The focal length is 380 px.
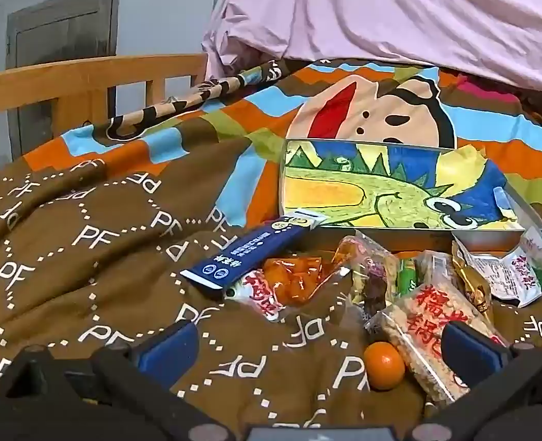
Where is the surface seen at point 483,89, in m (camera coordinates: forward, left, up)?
(0.713, -0.458, 0.296)

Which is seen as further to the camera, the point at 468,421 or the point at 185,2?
the point at 185,2

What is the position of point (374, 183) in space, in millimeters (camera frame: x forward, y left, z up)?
(558, -155, 57)

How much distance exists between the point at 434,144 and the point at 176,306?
21.40 inches

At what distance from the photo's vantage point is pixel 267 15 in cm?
89.9

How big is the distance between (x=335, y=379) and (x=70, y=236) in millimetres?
232

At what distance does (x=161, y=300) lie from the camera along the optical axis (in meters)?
0.29

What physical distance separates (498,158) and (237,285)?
54.0 cm

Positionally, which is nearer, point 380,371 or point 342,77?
point 380,371

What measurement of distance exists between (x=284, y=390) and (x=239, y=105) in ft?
1.79

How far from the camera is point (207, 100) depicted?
0.70 m

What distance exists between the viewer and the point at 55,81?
0.49m

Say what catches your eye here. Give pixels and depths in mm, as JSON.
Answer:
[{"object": "brown quilt", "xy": [35, 245], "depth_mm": 272}, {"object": "dark blue stick pack", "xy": [246, 258], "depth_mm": 325}, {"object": "white pouch", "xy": [518, 273], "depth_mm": 358}, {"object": "shallow metal tray", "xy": [513, 236], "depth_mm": 401}, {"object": "small orange", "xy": [385, 366], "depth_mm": 229}, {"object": "wooden bed rail", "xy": [35, 91], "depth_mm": 458}]

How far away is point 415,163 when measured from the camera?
1.969 feet

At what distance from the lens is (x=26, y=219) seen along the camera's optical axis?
290 millimetres

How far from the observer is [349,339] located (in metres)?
0.24

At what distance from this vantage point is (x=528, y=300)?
12.63 inches

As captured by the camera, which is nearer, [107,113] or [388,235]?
[388,235]
